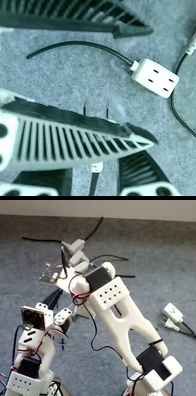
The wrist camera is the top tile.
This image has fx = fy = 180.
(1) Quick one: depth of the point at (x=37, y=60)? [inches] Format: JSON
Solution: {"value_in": 8.5}
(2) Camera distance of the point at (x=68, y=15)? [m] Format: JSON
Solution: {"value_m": 0.064}
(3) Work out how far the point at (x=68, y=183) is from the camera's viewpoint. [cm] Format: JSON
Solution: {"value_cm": 8.6}
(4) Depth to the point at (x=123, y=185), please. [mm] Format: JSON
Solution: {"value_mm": 79}
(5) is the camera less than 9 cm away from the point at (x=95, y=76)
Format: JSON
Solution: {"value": false}
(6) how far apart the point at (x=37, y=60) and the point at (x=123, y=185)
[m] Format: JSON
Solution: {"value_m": 0.179}
